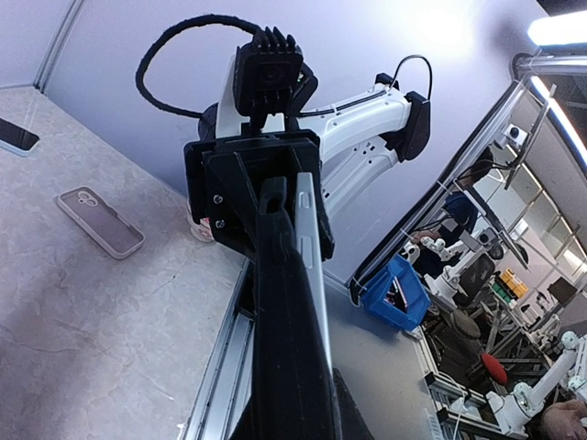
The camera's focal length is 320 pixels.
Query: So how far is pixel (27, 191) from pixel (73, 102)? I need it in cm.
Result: 44.3 centimeters
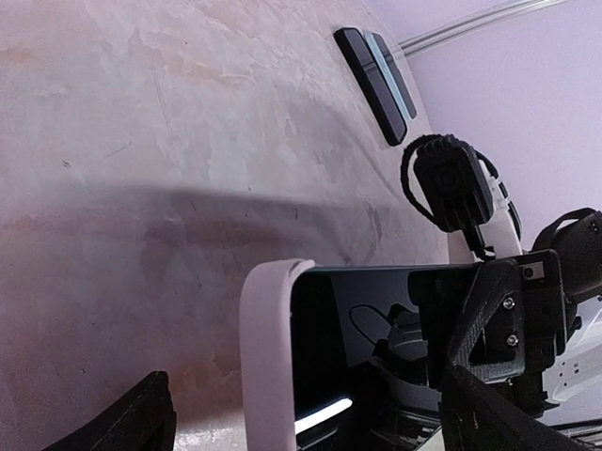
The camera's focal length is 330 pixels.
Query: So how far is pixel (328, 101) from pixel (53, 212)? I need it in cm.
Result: 22.9 centimeters
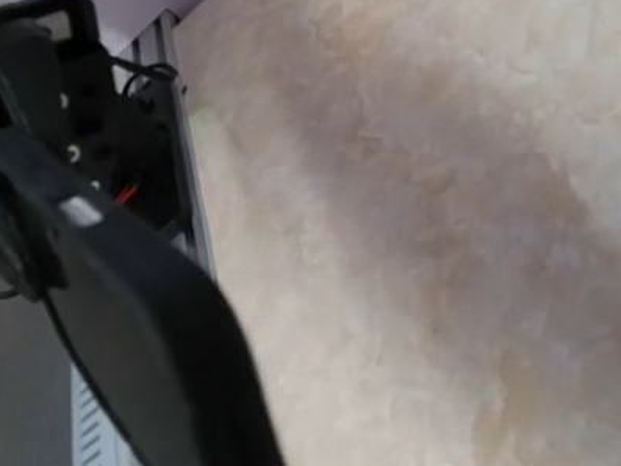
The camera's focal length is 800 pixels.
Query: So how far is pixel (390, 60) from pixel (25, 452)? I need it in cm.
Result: 34.0 centimeters
